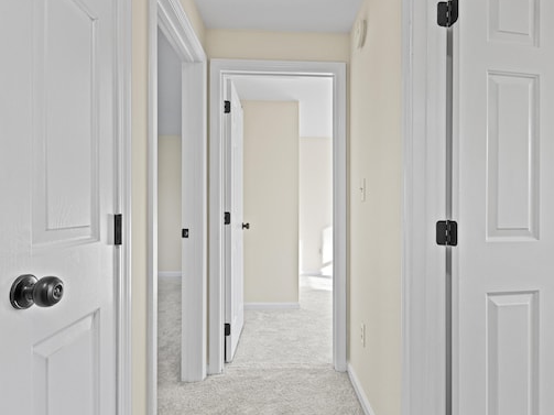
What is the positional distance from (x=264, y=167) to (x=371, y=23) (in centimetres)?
258

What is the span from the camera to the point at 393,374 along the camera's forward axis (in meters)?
1.73

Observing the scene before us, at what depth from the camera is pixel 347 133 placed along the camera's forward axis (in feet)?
9.19

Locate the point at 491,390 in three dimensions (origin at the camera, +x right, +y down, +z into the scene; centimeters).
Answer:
(76, 65, 144)

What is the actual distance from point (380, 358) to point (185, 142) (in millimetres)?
1720

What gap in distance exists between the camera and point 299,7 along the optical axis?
8.20 ft

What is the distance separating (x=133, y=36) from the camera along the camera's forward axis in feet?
4.86

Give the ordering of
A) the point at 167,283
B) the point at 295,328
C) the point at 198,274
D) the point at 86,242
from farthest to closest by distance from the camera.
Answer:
1. the point at 167,283
2. the point at 295,328
3. the point at 198,274
4. the point at 86,242

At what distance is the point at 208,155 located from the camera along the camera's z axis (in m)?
2.81

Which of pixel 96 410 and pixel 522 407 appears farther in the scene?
pixel 522 407

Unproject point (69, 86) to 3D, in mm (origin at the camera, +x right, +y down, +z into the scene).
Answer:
(-512, -300, 1072)

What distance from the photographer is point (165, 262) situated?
7.00 metres

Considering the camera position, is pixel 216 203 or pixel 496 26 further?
pixel 216 203

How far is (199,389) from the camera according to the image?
2.57m

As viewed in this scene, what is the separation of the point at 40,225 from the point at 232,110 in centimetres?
229

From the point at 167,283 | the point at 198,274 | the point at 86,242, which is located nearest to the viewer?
the point at 86,242

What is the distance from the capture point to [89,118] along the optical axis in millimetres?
1184

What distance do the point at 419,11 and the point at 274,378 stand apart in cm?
223

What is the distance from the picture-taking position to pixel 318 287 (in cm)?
583

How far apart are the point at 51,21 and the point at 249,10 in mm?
1782

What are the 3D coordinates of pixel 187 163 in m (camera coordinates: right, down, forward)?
(-0.56, -0.28, 2.70)

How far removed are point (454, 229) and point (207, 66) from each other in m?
2.04

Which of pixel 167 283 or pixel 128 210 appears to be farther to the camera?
pixel 167 283
